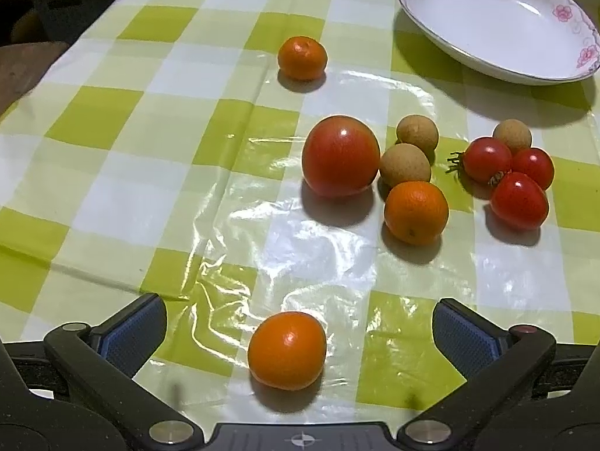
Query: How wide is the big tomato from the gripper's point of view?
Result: 1.6 inches
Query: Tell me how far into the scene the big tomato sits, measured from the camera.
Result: 8.3 inches
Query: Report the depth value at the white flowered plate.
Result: 13.0 inches
